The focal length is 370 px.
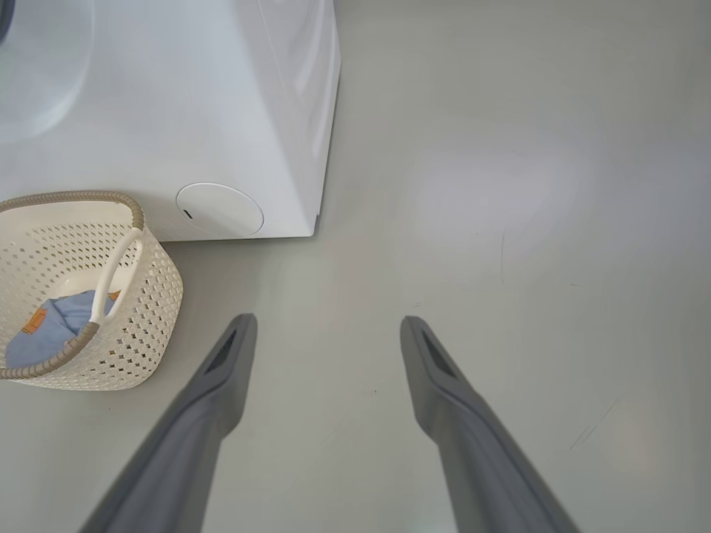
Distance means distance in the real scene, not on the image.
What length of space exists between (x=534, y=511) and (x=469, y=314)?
1.266 ft

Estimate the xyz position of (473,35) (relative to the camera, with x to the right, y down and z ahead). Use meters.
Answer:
(0.223, -0.438, 0.709)

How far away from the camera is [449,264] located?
466mm

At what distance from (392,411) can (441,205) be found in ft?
0.92

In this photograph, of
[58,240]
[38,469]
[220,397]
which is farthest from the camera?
[58,240]

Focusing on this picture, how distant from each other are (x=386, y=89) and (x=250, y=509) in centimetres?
65.6

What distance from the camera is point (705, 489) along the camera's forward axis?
1.061 ft

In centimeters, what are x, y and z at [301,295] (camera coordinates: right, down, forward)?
(-6.9, 3.7, 46.4)

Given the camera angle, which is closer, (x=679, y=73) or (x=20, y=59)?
(x=20, y=59)

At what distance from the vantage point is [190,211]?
44.5 centimetres

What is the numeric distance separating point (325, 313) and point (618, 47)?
674 mm

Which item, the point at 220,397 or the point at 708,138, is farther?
the point at 708,138

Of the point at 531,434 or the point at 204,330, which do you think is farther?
the point at 204,330

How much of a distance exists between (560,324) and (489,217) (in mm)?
158

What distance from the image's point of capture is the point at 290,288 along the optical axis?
47.2 cm

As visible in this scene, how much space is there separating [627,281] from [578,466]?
0.21m

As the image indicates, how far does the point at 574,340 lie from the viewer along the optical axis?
0.40 m

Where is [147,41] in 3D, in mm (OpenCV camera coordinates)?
(-158, -173, 259)

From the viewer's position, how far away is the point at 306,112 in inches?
16.79

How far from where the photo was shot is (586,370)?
386mm

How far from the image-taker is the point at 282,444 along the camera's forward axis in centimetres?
37.5

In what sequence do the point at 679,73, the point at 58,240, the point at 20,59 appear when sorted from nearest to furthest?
the point at 20,59
the point at 58,240
the point at 679,73

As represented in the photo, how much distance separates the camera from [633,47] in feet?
2.10
